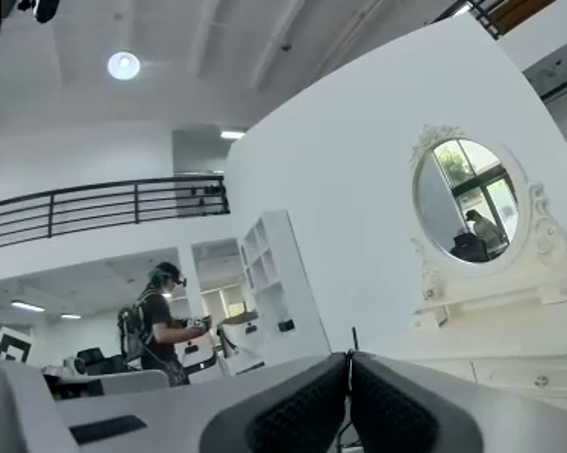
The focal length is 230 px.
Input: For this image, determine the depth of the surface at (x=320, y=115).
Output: 5.5 ft
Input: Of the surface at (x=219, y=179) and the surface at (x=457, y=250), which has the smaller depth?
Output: the surface at (x=457, y=250)
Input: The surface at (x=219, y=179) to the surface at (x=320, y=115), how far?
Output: 11.2 ft
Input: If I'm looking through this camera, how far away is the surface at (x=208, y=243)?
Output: 13.2 ft
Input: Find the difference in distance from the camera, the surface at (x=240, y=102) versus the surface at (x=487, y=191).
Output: 16.8 ft
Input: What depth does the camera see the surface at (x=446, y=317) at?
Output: 2.5 ft
